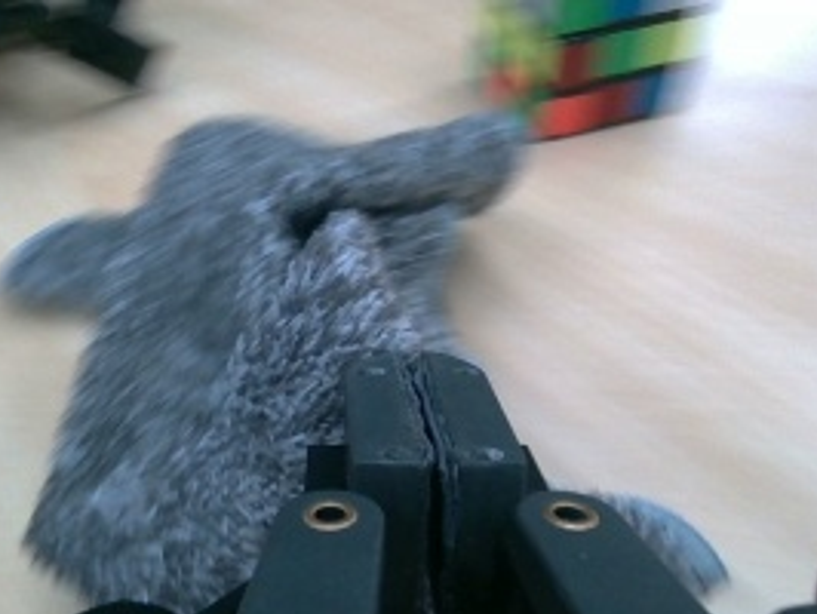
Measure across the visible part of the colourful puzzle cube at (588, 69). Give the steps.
Actual size ≈ 7.9 cm
Edges: (480, 69), (692, 69)
Size in pixels = 692 − 480 = 212 px
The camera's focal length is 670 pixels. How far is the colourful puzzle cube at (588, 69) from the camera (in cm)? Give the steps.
Depth = focal length × actual size / size in pixels = 670 × 7.9 / 212 = 25.0 cm
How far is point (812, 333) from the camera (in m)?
0.18
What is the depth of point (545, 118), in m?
0.24
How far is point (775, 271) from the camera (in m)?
0.20
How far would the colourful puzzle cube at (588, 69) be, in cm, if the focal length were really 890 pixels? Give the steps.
Depth = focal length × actual size / size in pixels = 890 × 7.9 / 212 = 33.2 cm
